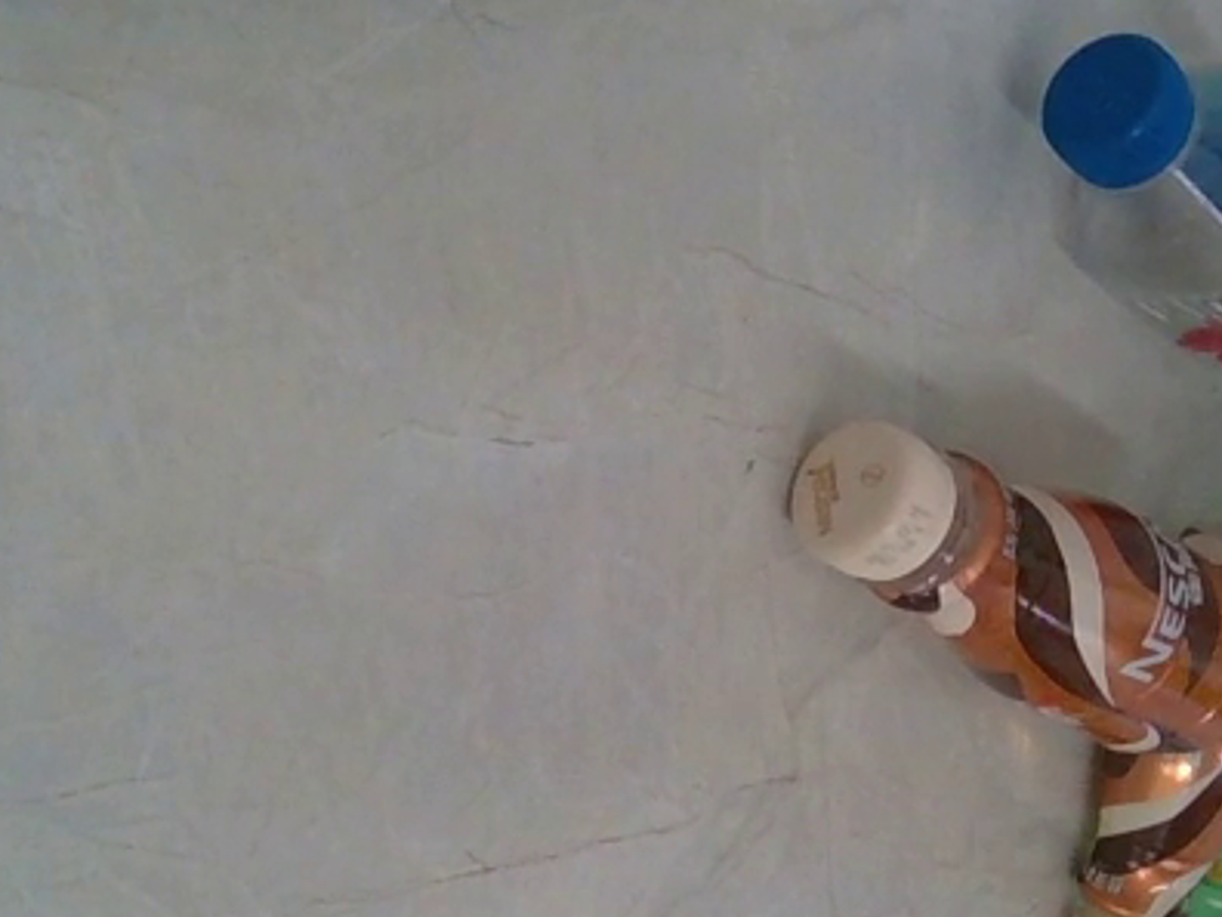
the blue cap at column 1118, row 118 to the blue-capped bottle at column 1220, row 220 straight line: 0.044 m.
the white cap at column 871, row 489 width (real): 0.034 m.
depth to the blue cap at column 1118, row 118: 0.274 m.
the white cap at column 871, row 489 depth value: 0.251 m.
